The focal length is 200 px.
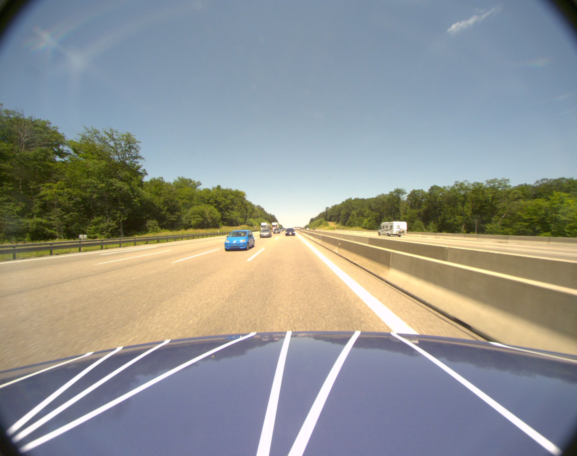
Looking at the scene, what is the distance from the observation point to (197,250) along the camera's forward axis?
16076 millimetres

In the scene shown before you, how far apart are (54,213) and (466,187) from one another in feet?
338

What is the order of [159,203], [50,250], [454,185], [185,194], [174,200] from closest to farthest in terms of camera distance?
[50,250] → [159,203] → [174,200] → [454,185] → [185,194]

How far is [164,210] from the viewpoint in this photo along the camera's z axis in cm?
5483

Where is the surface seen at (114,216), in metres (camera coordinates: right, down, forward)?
(-37.63, -2.87, 43.51)

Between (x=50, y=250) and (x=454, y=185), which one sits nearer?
(x=50, y=250)

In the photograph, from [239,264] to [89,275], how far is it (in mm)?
5835

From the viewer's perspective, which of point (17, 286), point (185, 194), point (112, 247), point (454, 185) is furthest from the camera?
point (185, 194)

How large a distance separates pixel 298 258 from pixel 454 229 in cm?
7942

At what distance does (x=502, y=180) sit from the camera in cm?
5775

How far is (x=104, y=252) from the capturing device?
54.0 ft

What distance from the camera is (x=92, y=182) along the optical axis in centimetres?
4569

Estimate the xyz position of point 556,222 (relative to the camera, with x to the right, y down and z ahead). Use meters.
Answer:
(55.68, -1.53, 42.22)

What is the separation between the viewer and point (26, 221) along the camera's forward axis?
108 ft

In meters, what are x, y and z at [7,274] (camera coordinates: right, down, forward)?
(-11.90, 1.88, 8.56)

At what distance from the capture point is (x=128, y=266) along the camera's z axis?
976 cm

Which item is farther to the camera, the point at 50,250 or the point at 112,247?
the point at 112,247

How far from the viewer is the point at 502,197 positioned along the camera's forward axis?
5713cm

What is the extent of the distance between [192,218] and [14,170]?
40426 millimetres

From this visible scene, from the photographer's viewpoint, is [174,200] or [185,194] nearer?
[174,200]

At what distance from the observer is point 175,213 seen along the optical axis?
59219 millimetres

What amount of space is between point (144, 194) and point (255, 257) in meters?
58.3

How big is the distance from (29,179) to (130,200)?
1645 centimetres
